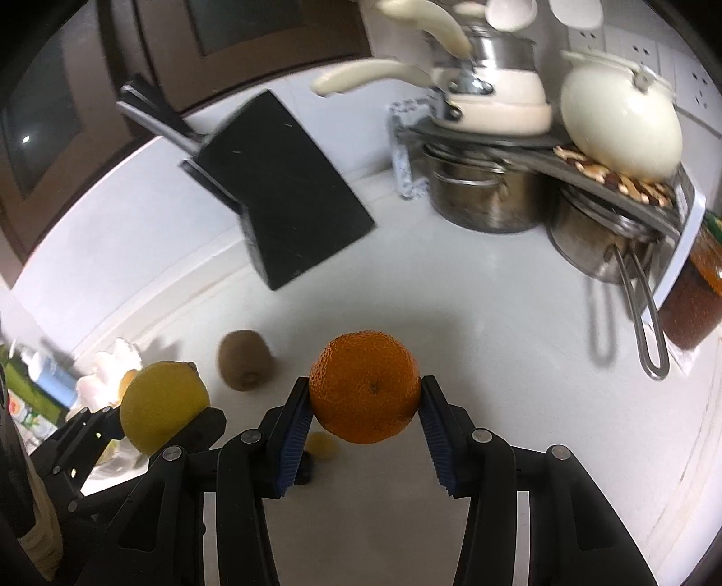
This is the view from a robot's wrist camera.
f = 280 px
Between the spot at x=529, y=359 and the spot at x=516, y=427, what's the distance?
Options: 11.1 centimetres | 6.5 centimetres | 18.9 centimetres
6.5 centimetres

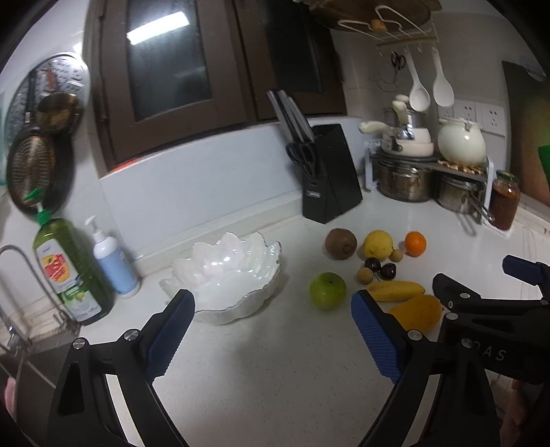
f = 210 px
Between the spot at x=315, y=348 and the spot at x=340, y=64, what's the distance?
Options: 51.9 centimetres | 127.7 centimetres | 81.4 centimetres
81.4 centimetres

